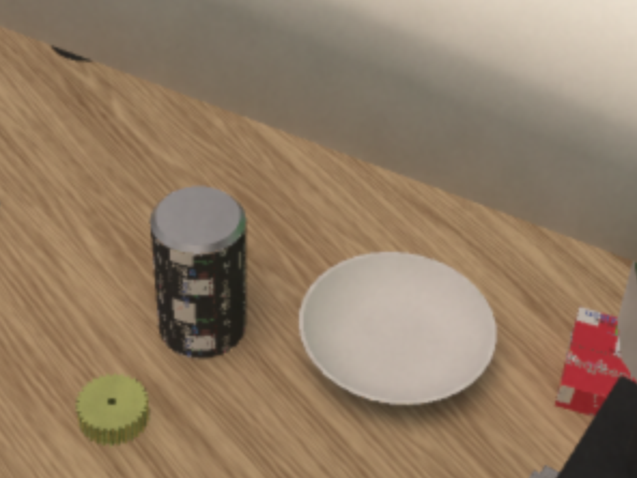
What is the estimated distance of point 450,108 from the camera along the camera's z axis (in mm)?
246

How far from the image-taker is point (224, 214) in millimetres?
803

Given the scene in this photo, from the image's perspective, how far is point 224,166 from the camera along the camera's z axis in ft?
3.340

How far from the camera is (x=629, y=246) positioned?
0.282 meters

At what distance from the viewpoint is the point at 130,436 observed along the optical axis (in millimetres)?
810

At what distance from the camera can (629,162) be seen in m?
0.257

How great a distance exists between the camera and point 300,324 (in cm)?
85.8
